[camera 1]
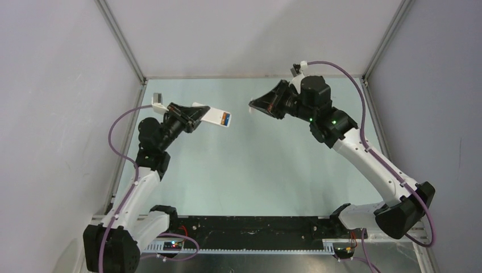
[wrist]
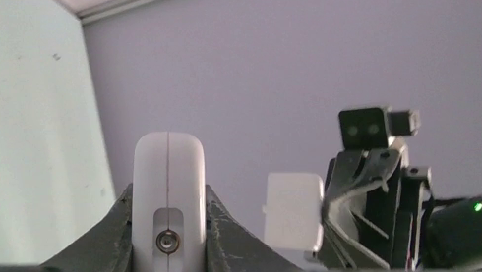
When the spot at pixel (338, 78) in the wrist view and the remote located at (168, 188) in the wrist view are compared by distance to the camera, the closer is the remote located at (168, 188) in the wrist view.
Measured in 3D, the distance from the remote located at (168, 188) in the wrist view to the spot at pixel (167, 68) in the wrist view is 87.9 cm.
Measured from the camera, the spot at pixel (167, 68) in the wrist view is 94.6 cm away.
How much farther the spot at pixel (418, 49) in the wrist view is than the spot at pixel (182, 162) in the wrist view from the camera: 79.4 cm.
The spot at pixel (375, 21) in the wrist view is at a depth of 90.8 cm.
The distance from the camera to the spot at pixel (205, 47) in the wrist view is 94.1 cm.
